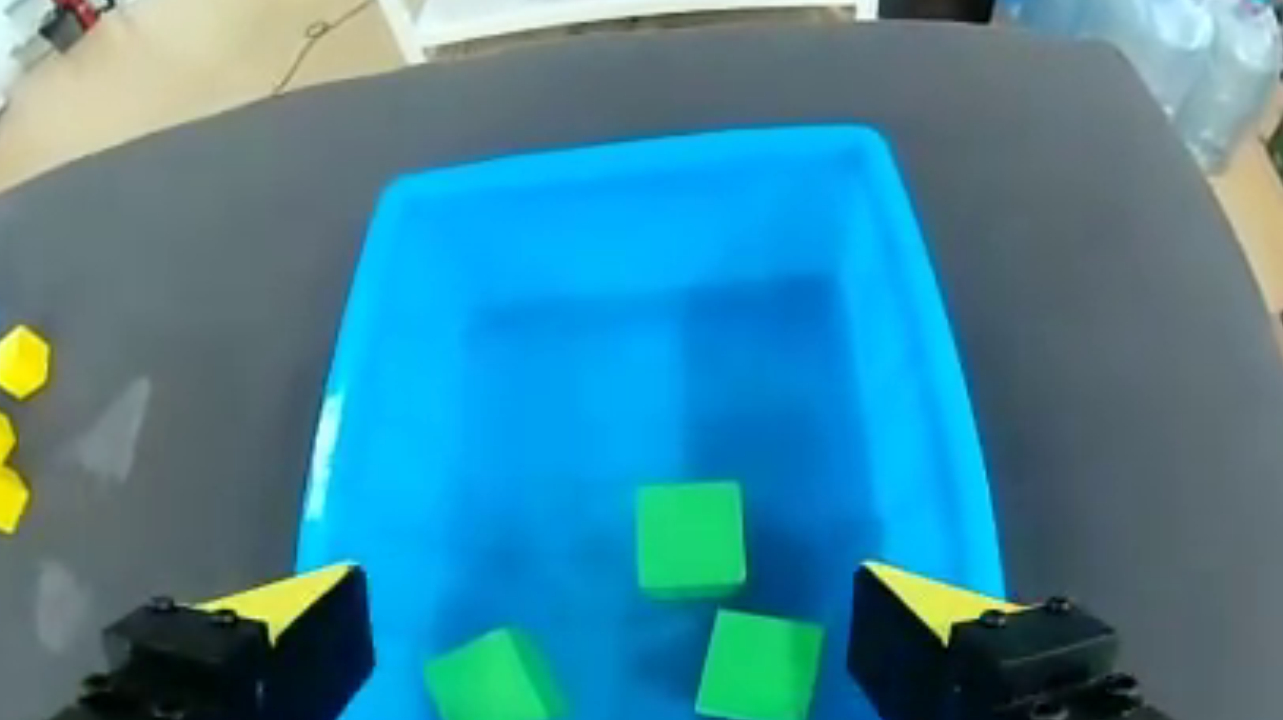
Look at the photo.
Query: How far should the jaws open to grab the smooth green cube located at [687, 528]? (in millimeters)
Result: 30 mm.
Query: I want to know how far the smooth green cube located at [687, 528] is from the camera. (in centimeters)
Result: 17.9 cm.
